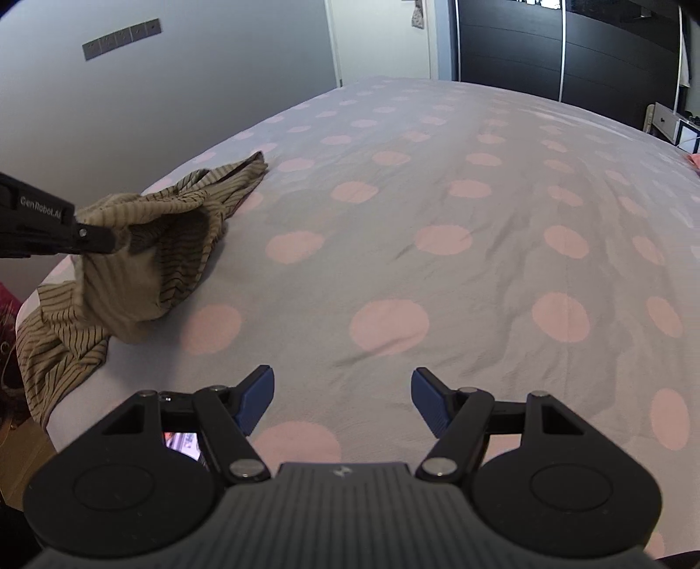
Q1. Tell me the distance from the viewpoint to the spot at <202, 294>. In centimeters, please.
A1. 36.7 centimeters

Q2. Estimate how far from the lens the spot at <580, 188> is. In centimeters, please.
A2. 47.1 centimeters

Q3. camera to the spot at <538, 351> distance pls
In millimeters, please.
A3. 265 millimeters

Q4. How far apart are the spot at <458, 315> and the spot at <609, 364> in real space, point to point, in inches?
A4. 6.8 inches

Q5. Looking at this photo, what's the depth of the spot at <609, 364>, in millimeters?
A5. 239 millimeters

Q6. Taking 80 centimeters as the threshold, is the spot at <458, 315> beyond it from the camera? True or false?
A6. False

